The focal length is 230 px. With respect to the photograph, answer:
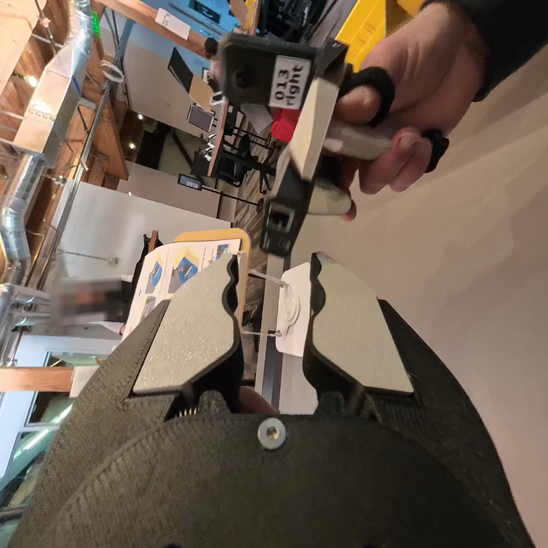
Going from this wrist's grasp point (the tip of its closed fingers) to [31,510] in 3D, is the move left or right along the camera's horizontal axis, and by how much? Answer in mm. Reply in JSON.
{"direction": "left", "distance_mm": 45}

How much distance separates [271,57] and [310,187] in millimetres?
153

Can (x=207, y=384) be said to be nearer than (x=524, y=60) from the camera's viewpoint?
Yes

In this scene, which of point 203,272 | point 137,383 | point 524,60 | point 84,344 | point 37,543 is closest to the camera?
point 37,543

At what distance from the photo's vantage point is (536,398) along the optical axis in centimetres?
19.4

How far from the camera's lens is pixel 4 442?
279.5cm

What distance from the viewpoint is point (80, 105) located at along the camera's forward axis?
4430 millimetres

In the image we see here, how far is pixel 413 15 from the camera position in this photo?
0.38 m

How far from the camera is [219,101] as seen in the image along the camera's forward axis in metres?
2.43

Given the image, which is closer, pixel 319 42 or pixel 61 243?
pixel 319 42

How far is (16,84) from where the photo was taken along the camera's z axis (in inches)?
123.77

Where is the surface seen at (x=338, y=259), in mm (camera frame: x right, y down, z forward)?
(133, -31, 470)

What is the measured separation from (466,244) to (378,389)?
0.29m

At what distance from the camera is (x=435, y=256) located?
0.29 metres

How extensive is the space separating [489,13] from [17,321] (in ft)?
12.72

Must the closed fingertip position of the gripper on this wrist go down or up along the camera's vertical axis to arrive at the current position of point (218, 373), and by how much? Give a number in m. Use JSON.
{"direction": "down", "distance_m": 0.040}

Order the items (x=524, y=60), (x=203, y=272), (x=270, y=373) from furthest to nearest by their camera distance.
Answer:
1. (x=270, y=373)
2. (x=524, y=60)
3. (x=203, y=272)

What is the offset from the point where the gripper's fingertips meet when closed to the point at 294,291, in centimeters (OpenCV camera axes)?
(5.4, 5.6, 46.4)

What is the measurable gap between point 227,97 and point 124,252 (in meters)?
4.90

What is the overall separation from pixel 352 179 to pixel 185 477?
0.22 metres

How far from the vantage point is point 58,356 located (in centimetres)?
328.4

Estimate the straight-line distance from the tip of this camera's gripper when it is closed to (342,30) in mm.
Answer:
517

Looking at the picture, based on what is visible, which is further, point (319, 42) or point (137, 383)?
point (319, 42)

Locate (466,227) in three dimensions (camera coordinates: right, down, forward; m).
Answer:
(0.223, -0.053, 0.266)

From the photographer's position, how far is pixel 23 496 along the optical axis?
334.6cm

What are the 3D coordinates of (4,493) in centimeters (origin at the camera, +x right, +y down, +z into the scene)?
(-356.1, 290.0, 304.4)

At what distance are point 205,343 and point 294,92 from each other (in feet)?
0.79
